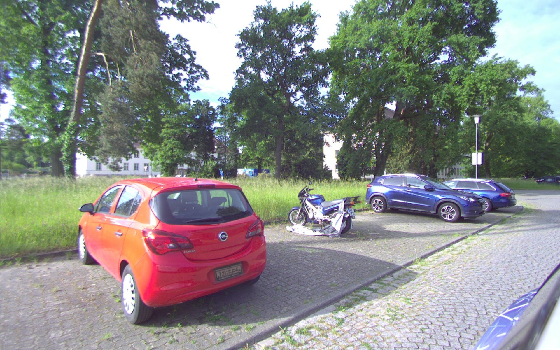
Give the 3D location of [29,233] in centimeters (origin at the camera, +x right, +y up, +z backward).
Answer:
(-464, -112, -543)

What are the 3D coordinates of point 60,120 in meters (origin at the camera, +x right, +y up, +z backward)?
(-16.52, 3.80, -22.15)

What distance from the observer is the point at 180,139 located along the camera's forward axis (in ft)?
162

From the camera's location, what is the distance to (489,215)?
1172 cm

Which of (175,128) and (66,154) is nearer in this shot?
(66,154)

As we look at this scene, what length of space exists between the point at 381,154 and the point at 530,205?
18.4 m

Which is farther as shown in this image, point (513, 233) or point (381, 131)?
point (381, 131)

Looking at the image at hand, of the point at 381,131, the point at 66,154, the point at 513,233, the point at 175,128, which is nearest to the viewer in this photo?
the point at 513,233

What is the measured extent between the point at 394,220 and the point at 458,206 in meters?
2.27

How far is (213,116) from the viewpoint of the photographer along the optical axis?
5560 cm

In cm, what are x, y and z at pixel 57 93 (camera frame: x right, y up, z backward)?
(-1633, 564, -2164)

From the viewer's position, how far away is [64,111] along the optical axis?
24.3m

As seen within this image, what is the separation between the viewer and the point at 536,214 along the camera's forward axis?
12211mm

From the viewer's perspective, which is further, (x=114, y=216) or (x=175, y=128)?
(x=175, y=128)

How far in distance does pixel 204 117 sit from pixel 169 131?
6.91 meters

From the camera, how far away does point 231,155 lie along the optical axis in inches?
1959

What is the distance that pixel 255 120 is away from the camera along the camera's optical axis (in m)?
29.5

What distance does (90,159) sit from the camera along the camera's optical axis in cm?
2558

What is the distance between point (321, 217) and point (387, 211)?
5638 millimetres

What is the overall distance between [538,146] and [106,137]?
77668 millimetres

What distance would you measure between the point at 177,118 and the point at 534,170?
73.2 metres

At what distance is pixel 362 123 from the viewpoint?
35.4 meters

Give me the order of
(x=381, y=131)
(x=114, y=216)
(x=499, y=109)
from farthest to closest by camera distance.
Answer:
(x=499, y=109) > (x=381, y=131) > (x=114, y=216)
